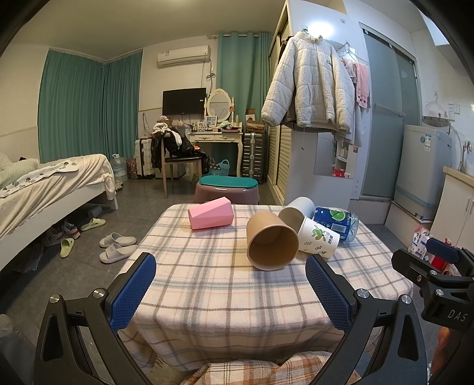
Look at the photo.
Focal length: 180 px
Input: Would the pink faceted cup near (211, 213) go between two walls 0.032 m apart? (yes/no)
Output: no
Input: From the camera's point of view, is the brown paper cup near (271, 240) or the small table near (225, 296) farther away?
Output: the brown paper cup
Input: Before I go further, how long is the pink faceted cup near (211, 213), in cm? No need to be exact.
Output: 10 cm
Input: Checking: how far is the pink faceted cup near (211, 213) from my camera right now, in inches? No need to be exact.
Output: 16 in
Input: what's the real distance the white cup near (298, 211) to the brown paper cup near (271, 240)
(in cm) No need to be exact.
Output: 9 cm
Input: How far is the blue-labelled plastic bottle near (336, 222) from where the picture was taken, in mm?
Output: 351 mm
